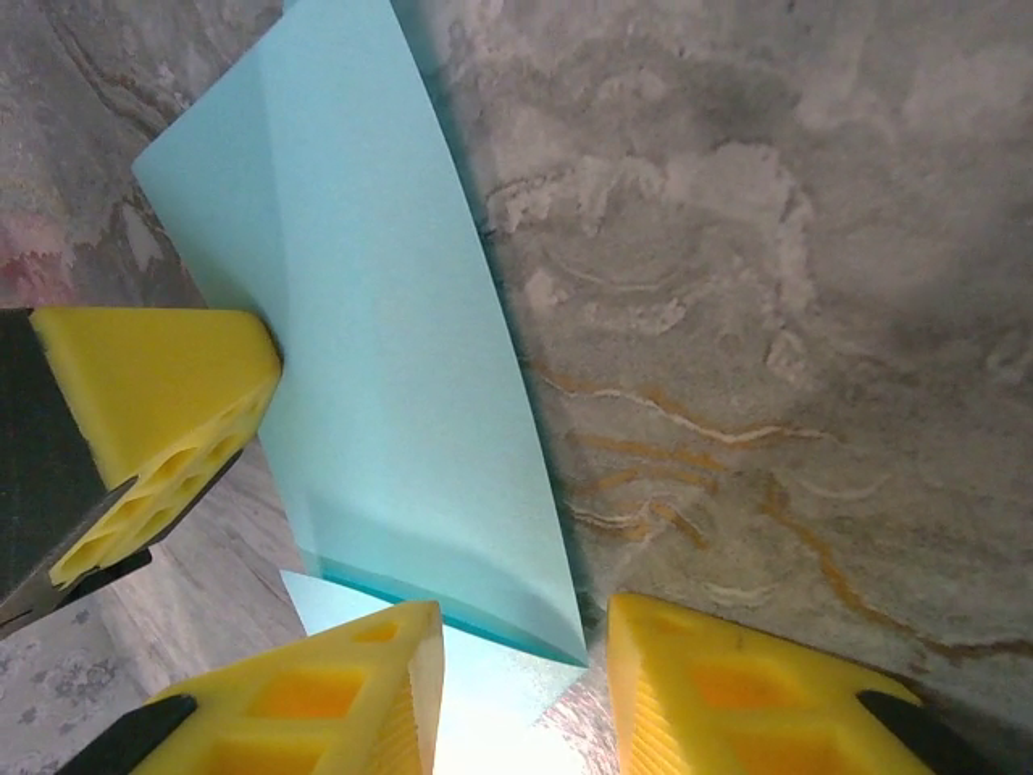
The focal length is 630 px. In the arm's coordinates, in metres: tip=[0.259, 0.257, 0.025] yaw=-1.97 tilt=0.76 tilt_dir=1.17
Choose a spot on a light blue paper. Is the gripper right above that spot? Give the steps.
Light blue paper: pixel (302, 189)
Where the gripper would land: (565, 594)
Gap right in the picture ≈ -0.056 m
Gap up in the picture ≈ 0.058 m
Picture right, in the arm's axes = (cos(yaw), sin(yaw)) = (cos(-1.97), sin(-1.97)) = (-0.389, -0.921)
Picture up, in the arm's axes = (-sin(yaw), cos(yaw)) = (0.921, -0.389)
Move = gap right × picture right + gap up × picture up = -0.056 × (-0.389, -0.921) + 0.058 × (0.921, -0.389) = (0.075, 0.029) m
Target = tip + move = (0.259, 0.257) + (0.075, 0.029) = (0.334, 0.286) m
Length of the move = √(0.075² + 0.029²) = 0.080 m
Lined up (within 0.02 m)? 0.080 ≥ 0.02, so no
